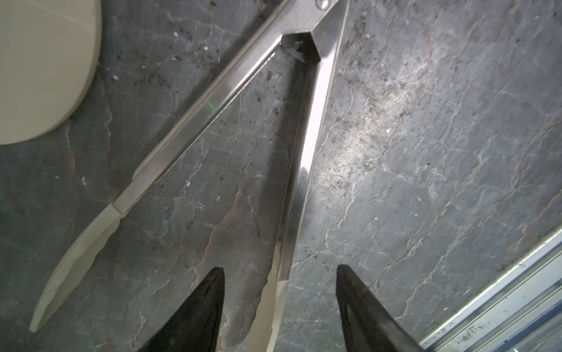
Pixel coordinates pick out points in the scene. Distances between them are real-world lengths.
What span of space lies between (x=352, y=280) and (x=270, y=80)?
92 millimetres

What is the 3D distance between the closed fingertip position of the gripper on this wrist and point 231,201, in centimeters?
4.8

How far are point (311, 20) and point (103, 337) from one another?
23.6cm

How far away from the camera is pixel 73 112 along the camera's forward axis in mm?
98

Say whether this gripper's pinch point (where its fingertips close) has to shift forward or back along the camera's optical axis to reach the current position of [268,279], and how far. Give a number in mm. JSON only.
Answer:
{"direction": "forward", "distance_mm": 39}

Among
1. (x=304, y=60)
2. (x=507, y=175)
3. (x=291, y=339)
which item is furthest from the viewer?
(x=291, y=339)

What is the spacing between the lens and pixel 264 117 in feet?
0.338

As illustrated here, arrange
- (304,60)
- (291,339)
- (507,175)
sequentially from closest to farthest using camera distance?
1. (304,60)
2. (507,175)
3. (291,339)

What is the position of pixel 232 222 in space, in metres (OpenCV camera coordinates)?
(-0.029, 0.031, 0.120)

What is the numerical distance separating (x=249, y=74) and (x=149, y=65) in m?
0.048

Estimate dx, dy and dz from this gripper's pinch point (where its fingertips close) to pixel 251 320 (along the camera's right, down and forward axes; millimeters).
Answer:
(-21, 54, 49)

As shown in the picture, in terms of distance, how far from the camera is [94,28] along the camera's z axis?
8.7 cm

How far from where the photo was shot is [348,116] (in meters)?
0.104

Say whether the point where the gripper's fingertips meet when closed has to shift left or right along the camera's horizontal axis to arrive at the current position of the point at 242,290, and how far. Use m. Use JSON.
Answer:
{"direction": "left", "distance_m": 0.026}

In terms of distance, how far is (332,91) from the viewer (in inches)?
3.95

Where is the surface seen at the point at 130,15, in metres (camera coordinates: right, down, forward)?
(-0.067, -0.064, 0.088)

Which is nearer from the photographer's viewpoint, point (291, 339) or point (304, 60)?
point (304, 60)

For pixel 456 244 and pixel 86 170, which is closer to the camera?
pixel 86 170

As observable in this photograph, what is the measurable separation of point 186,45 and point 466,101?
0.477 ft

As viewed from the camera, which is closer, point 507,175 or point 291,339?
point 507,175

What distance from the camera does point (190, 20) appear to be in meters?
0.089

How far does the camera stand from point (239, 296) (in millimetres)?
137

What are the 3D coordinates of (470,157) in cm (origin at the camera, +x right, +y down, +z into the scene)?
(11.1, -0.6, 11.4)

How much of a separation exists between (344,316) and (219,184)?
0.284 feet

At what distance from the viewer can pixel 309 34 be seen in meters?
0.092

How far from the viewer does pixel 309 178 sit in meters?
0.113

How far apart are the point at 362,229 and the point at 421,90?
0.265 ft
